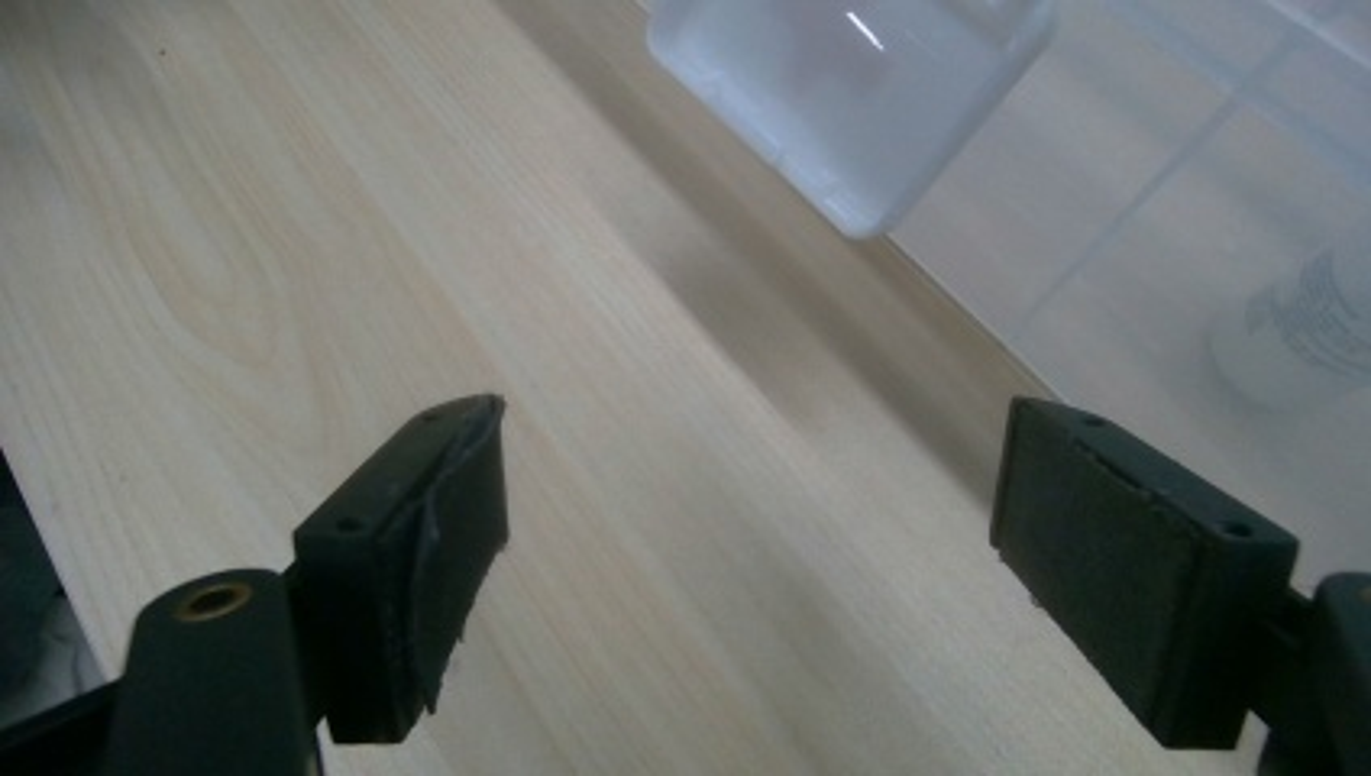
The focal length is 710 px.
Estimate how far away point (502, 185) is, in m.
0.200
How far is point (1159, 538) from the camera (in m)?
0.070
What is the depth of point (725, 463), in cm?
16.9
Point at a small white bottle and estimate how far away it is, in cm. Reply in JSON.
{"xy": [1291, 341], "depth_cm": 15.3}
